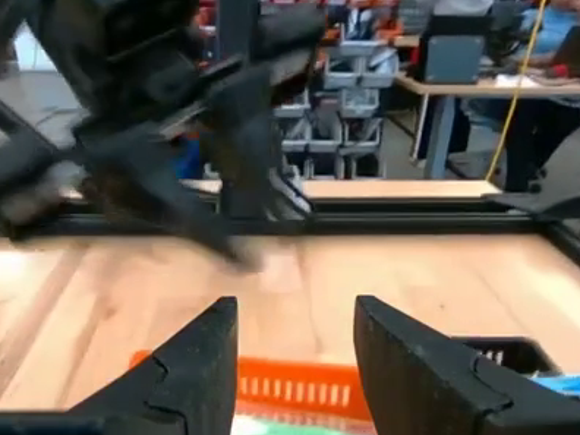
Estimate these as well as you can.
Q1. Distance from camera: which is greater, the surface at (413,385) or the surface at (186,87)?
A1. surface at (186,87)

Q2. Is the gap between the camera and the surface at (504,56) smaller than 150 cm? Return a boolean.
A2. false

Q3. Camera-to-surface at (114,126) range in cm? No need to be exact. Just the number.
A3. 20

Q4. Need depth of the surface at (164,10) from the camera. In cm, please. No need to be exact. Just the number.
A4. 20

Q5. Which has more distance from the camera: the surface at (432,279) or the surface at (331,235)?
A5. surface at (331,235)

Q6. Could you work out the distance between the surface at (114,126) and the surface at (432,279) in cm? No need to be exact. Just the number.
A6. 38

